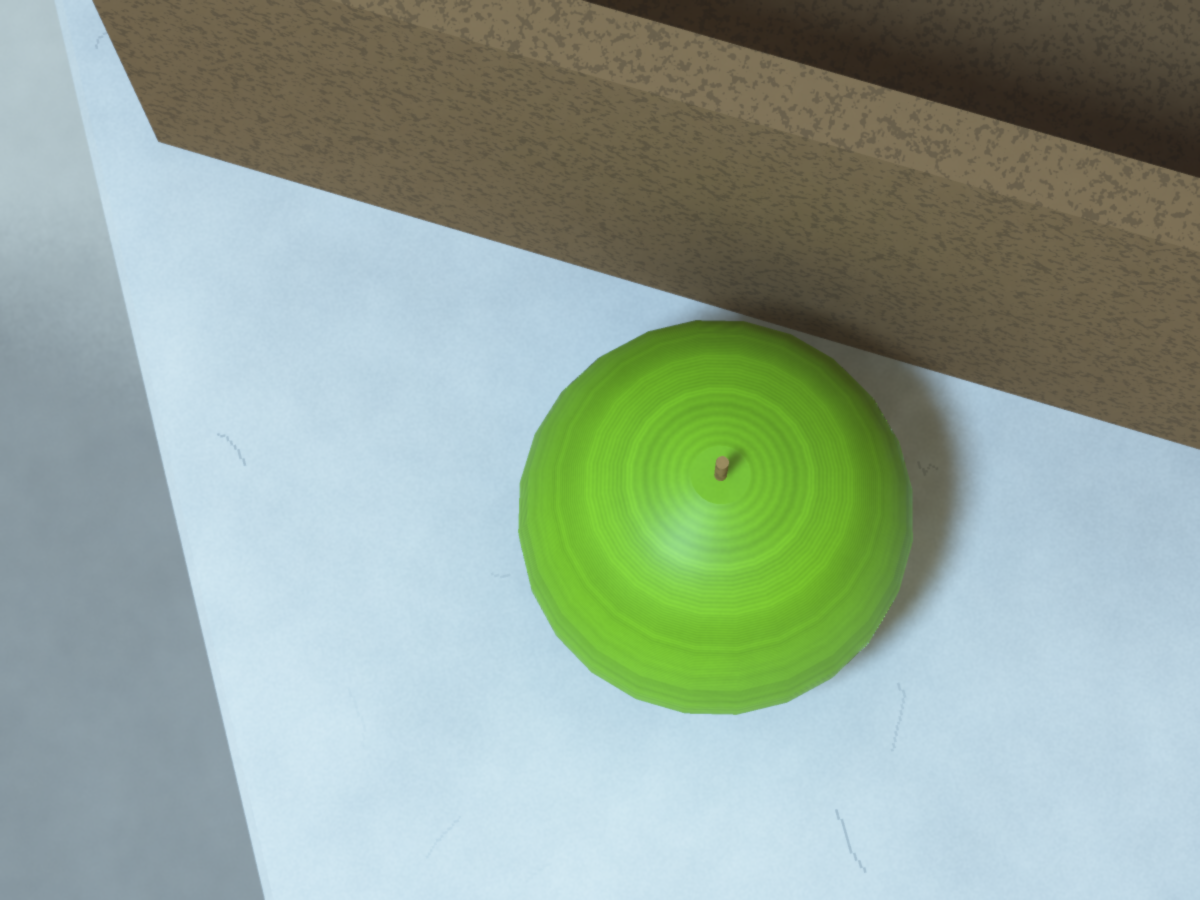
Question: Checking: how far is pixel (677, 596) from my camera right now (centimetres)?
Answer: About 54.8 centimetres

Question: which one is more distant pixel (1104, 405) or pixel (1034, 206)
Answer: Pixel (1104, 405)

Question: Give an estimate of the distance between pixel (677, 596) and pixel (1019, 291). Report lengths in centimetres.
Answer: About 9.2 centimetres

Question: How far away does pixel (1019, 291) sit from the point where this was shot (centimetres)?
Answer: About 56.1 centimetres

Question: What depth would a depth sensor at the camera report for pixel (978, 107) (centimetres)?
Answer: About 64.2 centimetres

